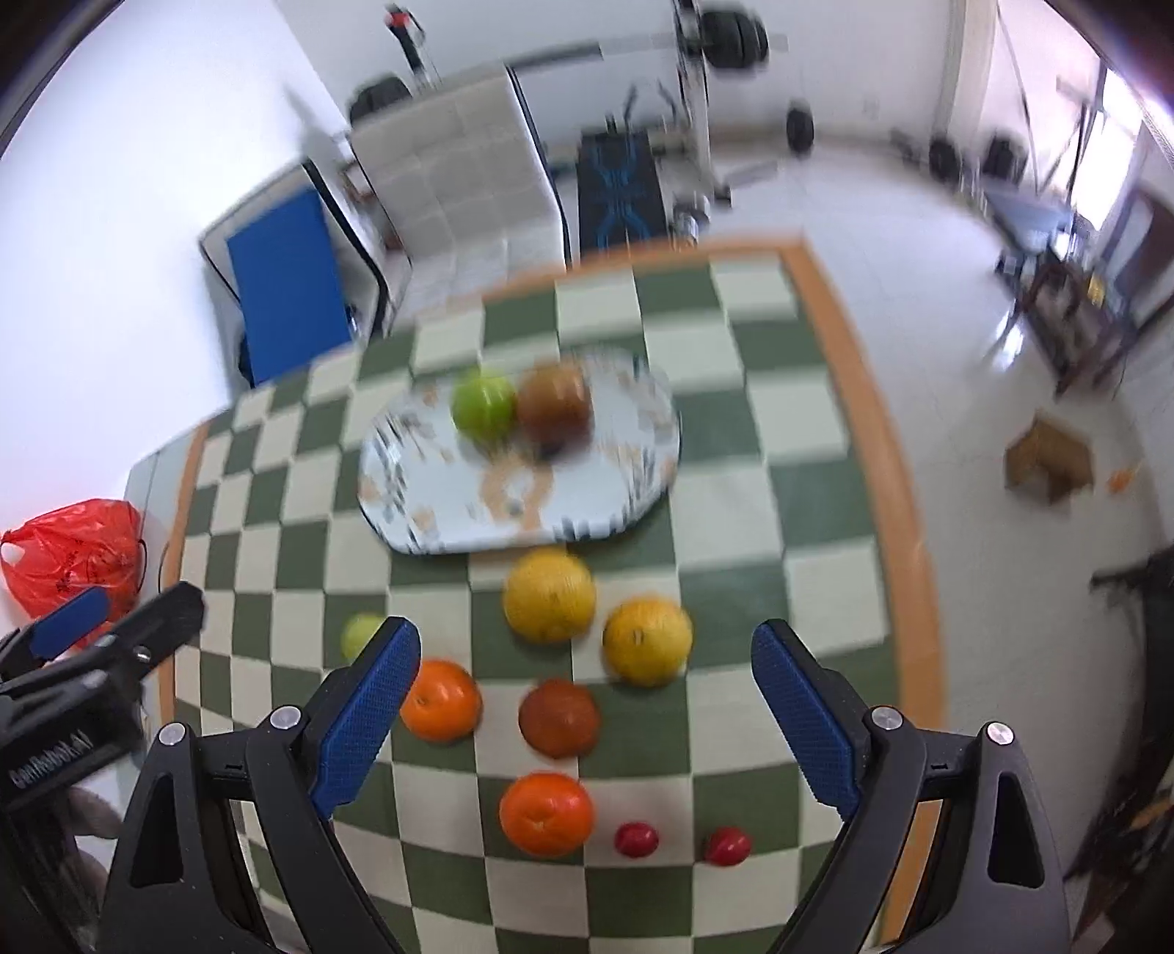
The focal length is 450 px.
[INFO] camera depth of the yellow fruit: 0.274 m.
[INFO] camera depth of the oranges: 0.235 m.
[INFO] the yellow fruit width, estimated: 0.062 m.
